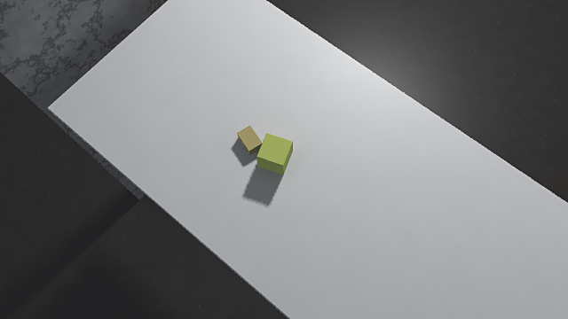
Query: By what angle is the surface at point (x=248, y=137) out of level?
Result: 0 degrees
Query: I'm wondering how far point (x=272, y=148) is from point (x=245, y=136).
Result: 8.5 centimeters
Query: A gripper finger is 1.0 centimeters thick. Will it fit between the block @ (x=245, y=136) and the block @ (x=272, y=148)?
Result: no
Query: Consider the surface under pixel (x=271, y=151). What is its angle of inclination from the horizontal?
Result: 0 degrees
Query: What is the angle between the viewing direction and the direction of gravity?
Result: 21 degrees
